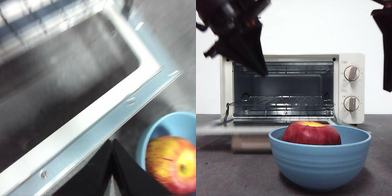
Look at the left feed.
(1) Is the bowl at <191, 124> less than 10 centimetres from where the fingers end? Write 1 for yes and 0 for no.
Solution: 0
